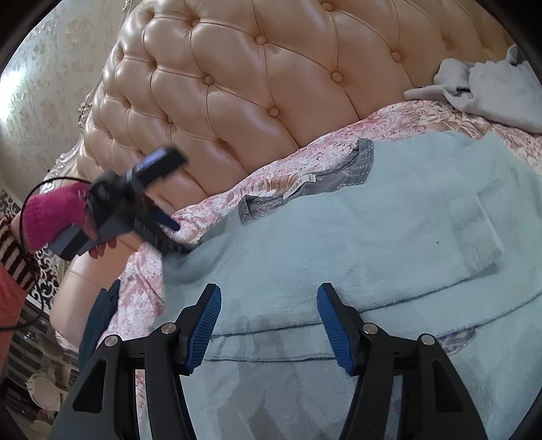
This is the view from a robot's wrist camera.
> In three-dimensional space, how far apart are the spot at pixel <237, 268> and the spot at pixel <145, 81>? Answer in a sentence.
The distance is about 46.7 cm.
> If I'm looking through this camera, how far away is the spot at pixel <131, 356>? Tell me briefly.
Close to 6.1 cm.
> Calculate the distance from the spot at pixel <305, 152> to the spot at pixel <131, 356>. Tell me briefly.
Roughly 31.2 cm.
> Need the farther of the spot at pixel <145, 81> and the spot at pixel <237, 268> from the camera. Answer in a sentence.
That would be the spot at pixel <145, 81>.
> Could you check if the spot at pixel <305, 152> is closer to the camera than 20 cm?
No.
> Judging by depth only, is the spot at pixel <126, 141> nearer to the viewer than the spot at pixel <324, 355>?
No.
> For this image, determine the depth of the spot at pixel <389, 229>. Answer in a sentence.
I'd say 11.0 cm.
